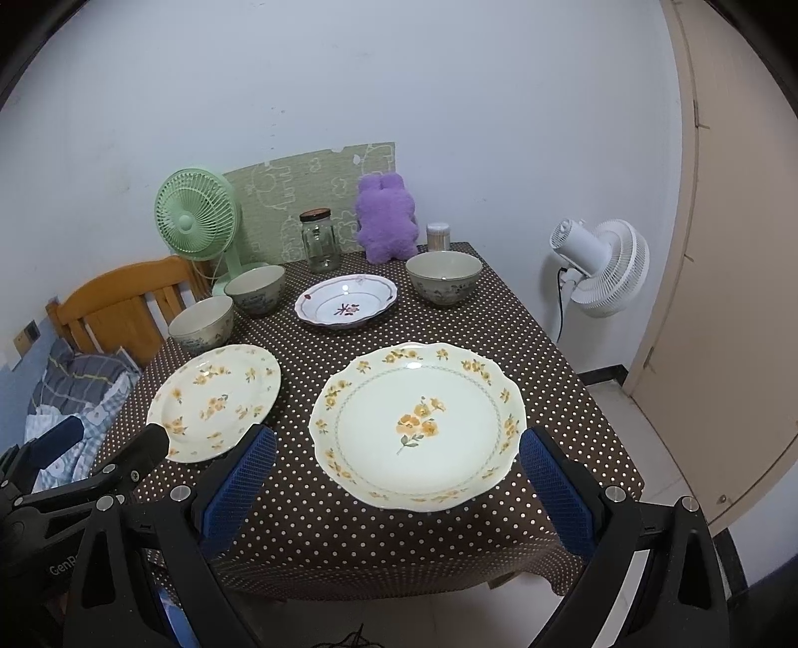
Tell me the width of the purple plush toy in the real world. (Unit: millimetres) Roughly is fine.
Answer:
128 mm.
What's nearer the camera in this picture, the purple plush toy or the green fan?
Answer:
The green fan.
Which of these is closer to the viewer: the brown polka-dot cloth or the scalloped plate at (417, 426)?
Answer:
The brown polka-dot cloth.
